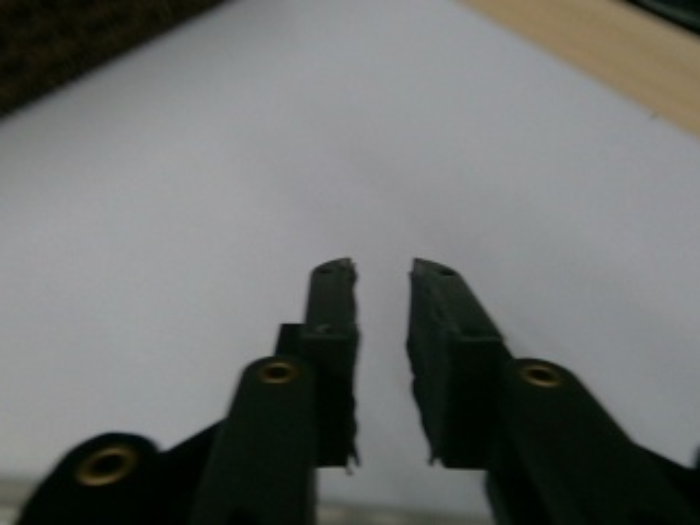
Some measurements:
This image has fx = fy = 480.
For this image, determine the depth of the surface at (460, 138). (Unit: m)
Close to 0.208m.

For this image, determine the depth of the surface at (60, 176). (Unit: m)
Close to 0.202m.

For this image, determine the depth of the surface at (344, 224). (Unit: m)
Close to 0.187m.

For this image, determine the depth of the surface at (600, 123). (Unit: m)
Close to 0.211m.

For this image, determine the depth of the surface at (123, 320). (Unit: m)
Close to 0.168m.

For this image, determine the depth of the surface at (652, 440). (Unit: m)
Close to 0.147m.

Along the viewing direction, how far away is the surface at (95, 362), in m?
Roughly 0.161m.

